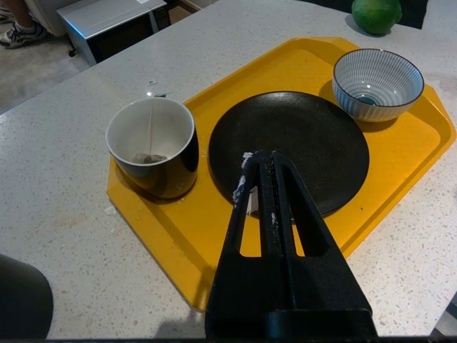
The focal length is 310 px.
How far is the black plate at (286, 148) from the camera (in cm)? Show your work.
True size: about 20.6 cm
Edge pixels: (210, 136), (369, 163)
Apparent size = sqrt((369 - 210)^2 + (163 - 136)^2) = 161 px
Depth = focal length * true size / apparent size = 310 * 20.6 / 161 = 39.7 cm
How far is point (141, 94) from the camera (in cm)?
48.8
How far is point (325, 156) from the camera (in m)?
0.408
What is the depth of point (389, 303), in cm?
31.9
